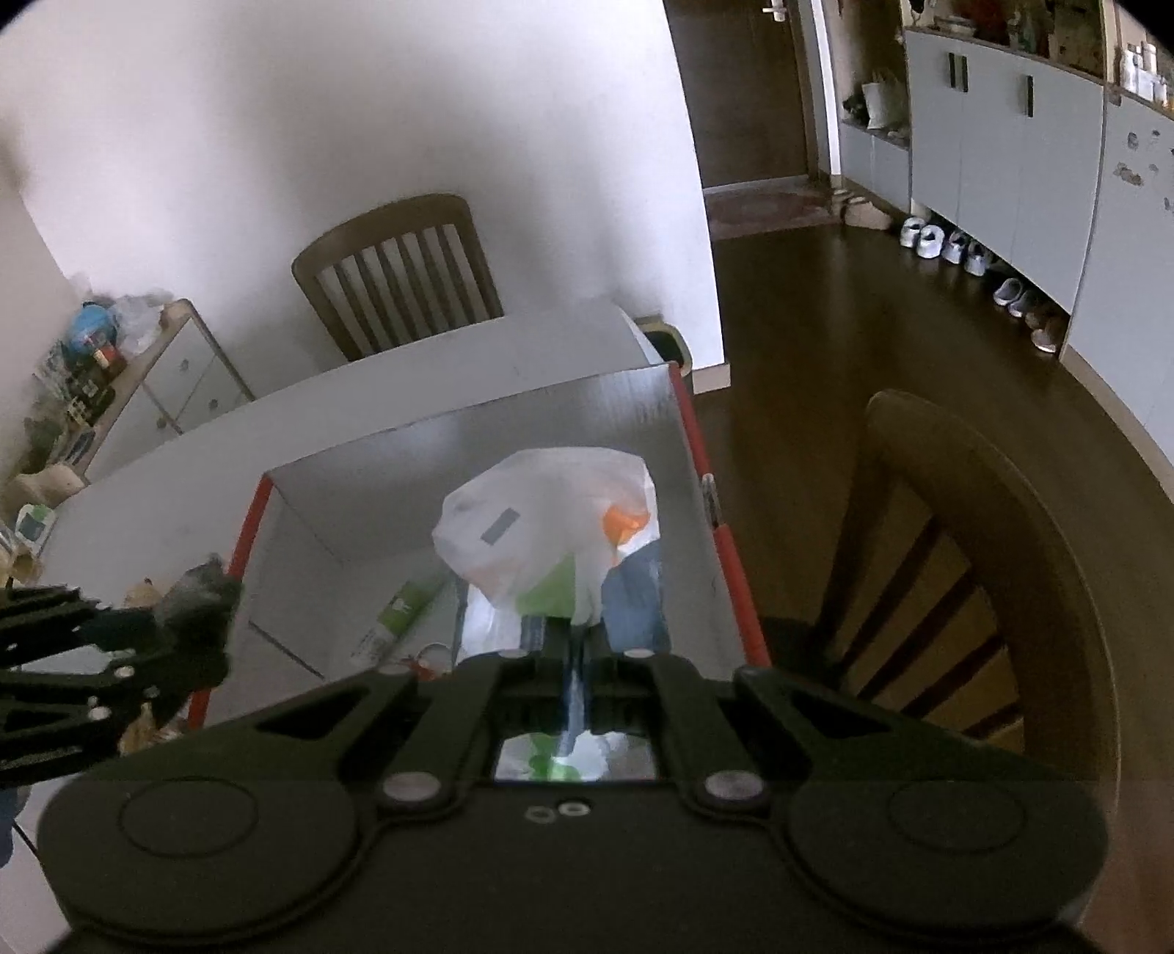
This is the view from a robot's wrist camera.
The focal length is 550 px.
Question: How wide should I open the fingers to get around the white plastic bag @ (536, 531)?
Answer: 2.5 in

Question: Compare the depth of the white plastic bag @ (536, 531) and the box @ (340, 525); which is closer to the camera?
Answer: the white plastic bag

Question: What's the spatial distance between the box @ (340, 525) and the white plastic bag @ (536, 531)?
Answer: 11.2 in

